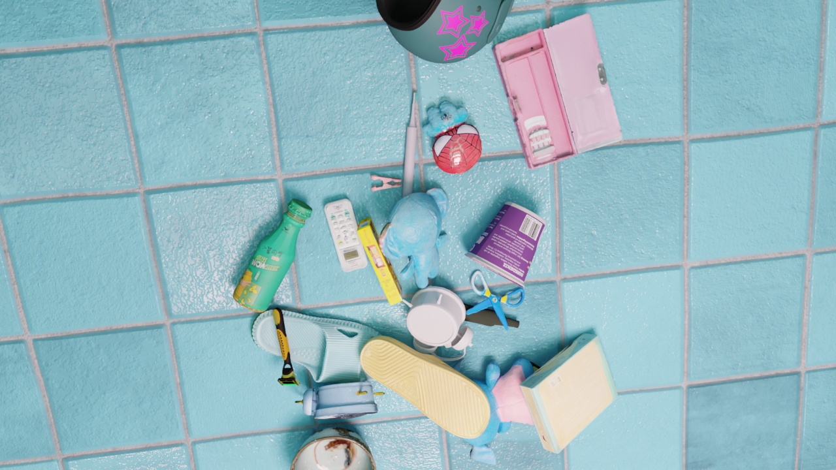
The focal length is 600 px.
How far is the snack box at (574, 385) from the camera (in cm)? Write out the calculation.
Edge pixels: (593, 333), (550, 451)
Physical span ≈ 23.8 cm
Span in the image = √((593 - 550)² + (451 - 333)²) = 126 px
Distance from the camera = focal length × physical span / span in the image = 600 × 23.8 / 126 = 113.3 cm
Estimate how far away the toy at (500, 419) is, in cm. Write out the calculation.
Edge pixels: (495, 362), (481, 462)
Physical span ≈ 19.4 cm
Span in the image = √((495 - 481)² + (462 - 362)²) = 101 px
Distance from the camera = focal length × physical span / span in the image = 600 × 19.4 / 101 = 115.2 cm
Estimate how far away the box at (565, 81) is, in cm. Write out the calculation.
Edge pixels: (537, 29), (576, 154)
Physical span ≈ 23.3 cm
Span in the image = √((576 - 537)² + (154 - 29)²) = 131 px
Distance from the camera = focal length × physical span / span in the image = 600 × 23.3 / 131 = 106.7 cm
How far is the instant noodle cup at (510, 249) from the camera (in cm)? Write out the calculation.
Edge pixels: (527, 209), (492, 271)
Physical span ≈ 13.0 cm
Span in the image = √((527 - 492)² + (271 - 209)²) = 71 px
Distance from the camera = focal length × physical span / span in the image = 600 × 13.0 / 71 = 109.9 cm
